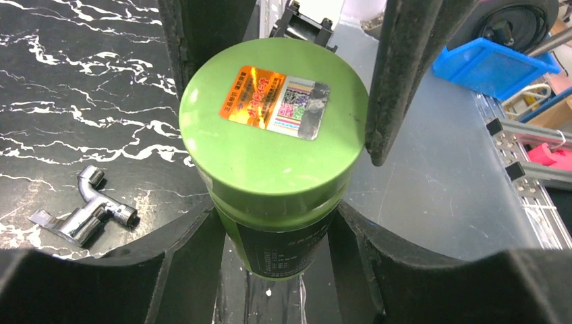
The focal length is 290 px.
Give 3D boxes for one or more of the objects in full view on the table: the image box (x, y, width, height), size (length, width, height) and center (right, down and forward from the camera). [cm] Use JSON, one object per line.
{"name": "chrome metal faucet", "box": [29, 165, 108, 82], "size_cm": [8.3, 7.7, 2.8], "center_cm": [-21.2, 5.5, 30.7]}

